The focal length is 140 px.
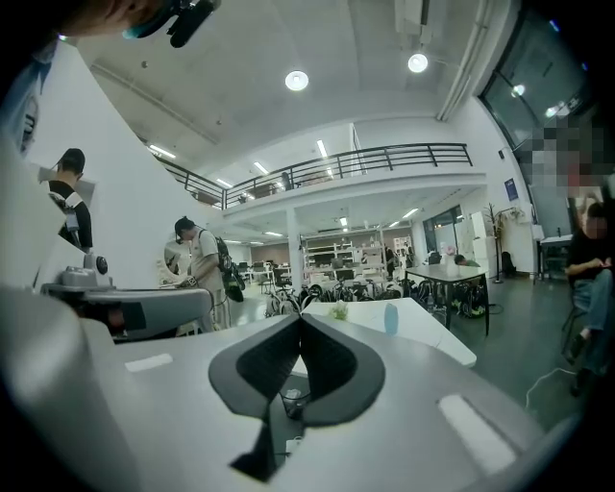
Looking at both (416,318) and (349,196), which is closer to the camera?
(416,318)

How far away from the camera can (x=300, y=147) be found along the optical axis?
527.0cm

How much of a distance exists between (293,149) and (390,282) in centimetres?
581.0

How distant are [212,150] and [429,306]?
7.348m

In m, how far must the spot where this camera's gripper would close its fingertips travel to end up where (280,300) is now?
2.530

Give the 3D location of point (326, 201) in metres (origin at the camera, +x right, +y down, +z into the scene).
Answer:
(0.501, -0.981, 3.302)

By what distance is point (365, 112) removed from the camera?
10.202ft

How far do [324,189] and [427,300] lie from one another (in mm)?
3052

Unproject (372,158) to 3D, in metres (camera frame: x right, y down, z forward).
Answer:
(1.735, -2.188, 3.221)

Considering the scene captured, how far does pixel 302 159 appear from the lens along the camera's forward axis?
603.2 centimetres

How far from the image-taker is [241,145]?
4.205m

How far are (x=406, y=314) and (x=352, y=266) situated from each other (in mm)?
2649

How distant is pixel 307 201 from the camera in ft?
11.232

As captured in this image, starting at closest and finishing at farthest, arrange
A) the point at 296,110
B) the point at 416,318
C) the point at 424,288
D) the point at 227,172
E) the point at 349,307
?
the point at 416,318 → the point at 349,307 → the point at 424,288 → the point at 296,110 → the point at 227,172

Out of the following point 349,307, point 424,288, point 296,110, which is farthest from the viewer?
point 296,110

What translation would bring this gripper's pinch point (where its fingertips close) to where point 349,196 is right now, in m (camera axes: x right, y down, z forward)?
(1.014, -1.110, 3.017)

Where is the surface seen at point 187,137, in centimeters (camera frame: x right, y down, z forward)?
(-434.0, -391.2, 378.0)

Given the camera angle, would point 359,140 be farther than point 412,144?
Yes

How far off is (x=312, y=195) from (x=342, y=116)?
2609 millimetres

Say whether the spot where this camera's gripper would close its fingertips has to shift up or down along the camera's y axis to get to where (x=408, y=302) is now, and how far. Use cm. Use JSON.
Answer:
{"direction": "down", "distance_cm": 31.0}

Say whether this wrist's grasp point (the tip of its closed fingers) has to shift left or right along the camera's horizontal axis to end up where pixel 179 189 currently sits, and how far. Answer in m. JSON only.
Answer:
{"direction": "left", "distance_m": 1.891}

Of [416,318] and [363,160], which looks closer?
[416,318]

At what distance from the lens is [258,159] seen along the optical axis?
574.3cm

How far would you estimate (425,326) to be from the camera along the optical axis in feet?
1.480

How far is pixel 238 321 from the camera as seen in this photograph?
2328mm

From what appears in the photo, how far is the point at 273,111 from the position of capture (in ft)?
11.071

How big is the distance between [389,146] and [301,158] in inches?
156.29
